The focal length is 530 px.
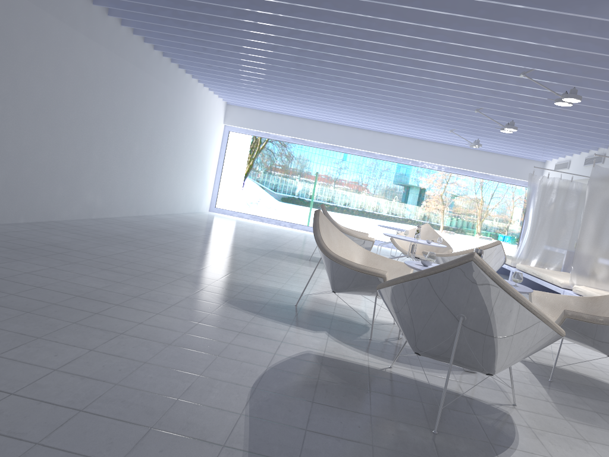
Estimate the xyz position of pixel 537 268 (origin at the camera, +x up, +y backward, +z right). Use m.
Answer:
(-0.60, -8.05, 3.56)

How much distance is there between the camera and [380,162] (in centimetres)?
1328

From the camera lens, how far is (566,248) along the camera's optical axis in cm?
848

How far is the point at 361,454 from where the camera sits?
185cm

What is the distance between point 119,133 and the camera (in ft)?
23.3

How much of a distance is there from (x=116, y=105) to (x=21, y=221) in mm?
2151

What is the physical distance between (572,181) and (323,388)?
753cm

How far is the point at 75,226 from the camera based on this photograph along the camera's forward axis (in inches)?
231

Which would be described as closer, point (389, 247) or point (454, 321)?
point (454, 321)

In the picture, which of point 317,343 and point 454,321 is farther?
point 317,343

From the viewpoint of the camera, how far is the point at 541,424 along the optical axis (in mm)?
2505

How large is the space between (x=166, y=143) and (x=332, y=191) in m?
5.54

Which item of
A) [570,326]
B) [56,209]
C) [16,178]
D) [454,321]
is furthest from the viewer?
[56,209]

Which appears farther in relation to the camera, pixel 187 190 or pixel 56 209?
pixel 187 190

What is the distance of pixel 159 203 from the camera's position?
902 cm

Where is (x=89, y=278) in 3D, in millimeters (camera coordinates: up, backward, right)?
(-342, -3627, -1479)

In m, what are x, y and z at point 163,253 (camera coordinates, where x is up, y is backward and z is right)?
(-0.25, -5.24, -1.40)

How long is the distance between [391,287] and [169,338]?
116 cm

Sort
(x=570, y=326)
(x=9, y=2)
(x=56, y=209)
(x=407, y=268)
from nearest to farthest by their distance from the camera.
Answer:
(x=570, y=326), (x=407, y=268), (x=9, y=2), (x=56, y=209)

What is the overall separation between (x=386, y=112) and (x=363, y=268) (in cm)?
616

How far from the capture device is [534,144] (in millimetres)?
9469

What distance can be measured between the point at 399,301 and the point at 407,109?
672cm

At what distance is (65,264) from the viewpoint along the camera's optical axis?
3.90 meters
